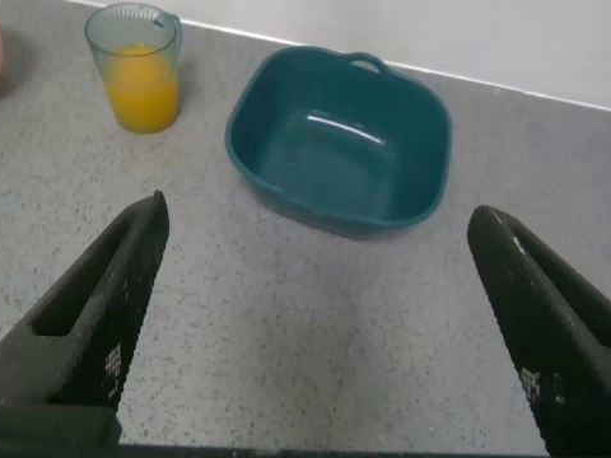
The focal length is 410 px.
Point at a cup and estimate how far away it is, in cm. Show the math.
Pixel: (135, 68)
Opposite edges: (98, 68), (177, 68)
Size in the image = 177 - 98 = 79 px
Physical size ≈ 7.4 cm
Depth = focal length × physical size / size in the image = 410 × 7.4 / 79 = 38.4 cm
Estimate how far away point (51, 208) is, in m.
0.40
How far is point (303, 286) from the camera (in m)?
0.40
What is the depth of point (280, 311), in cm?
38.1
